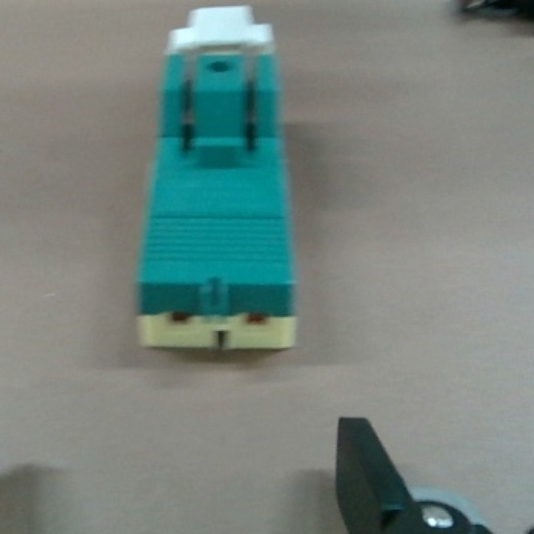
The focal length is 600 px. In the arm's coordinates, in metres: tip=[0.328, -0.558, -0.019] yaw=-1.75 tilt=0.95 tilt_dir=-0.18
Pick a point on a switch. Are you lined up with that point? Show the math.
Switch: pixel (219, 213)
Where the gripper would land if lowered vertically: (164, 452)
Gap right in the picture ≈ 0.016 m
Gap up in the picture ≈ 0.055 m
Picture right, in the arm's axes = (cos(yaw), sin(yaw)) = (cos(-1.75), sin(-1.75)) = (-0.178, -0.984)
Picture up, in the arm's axes = (-sin(yaw), cos(yaw)) = (0.984, -0.178)
Move = gap right × picture right + gap up × picture up = 0.016 × (-0.178, -0.984) + 0.055 × (0.984, -0.178) = (0.051, -0.026) m
Goal = tip + move = (0.328, -0.558) + (0.051, -0.026) = (0.379, -0.584) m
Distance to move = √(0.051² + (-0.026)²) = 0.057 m
Lined up (within 0.02 m)? 0.057 ≥ 0.02, so no
